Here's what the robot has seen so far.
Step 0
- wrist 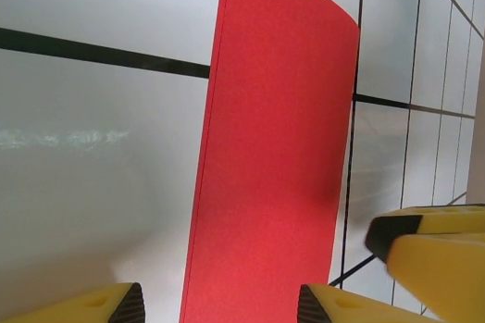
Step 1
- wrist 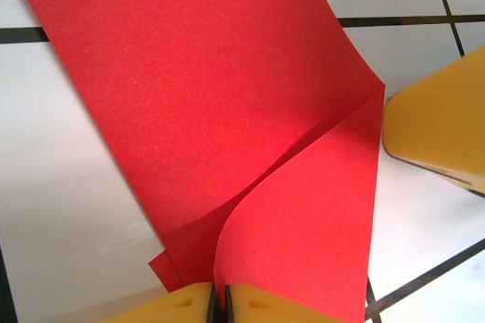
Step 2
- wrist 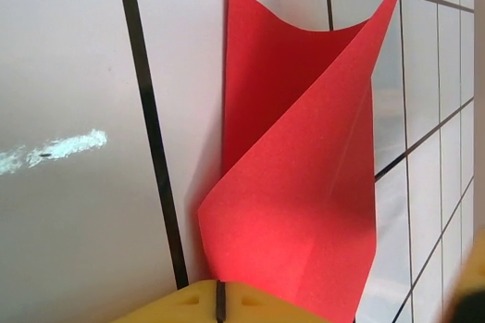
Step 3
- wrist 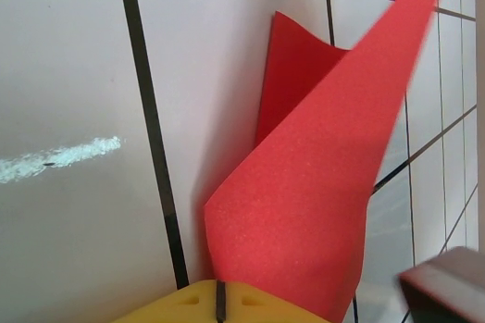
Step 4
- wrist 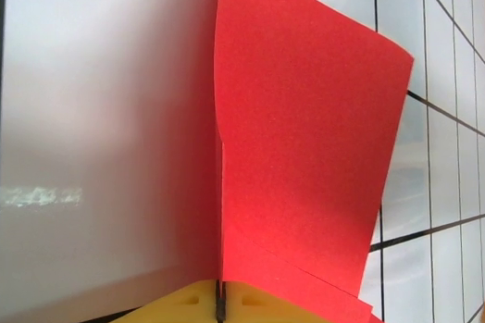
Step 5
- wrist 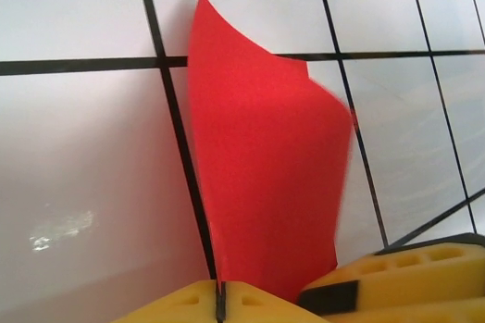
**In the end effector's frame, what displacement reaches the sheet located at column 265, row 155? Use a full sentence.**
My fingers reach the sheet located at column 265, row 155 once I move 1.7 centimeters right, 1.4 centimeters up and 5.9 centimeters forward.

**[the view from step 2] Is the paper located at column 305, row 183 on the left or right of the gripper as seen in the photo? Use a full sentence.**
In the photo, the paper located at column 305, row 183 is found to the right of the gripper.

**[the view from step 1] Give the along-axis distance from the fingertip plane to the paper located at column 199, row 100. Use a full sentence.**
Counting only the direction the gripper points, the paper located at column 199, row 100 is ahead of the jaw tips by 3.3 centimeters.

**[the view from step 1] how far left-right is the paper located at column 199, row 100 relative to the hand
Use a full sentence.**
The off-center distance of the paper located at column 199, row 100 from the gripper centerline is 0.6 centimeters left.

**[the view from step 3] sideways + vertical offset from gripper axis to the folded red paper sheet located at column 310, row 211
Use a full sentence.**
The in-plane displacement between the gripper axis and the folded red paper sheet located at column 310, row 211 amounts to 2.6 centimeters right and 1.4 centimeters up.

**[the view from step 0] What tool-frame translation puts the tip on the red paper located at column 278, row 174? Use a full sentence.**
The gripper-frame move from the fingertips to the red paper located at column 278, row 174 is 2.3 centimeters right, 0.5 centimeters up and 6.0 centimeters forward.

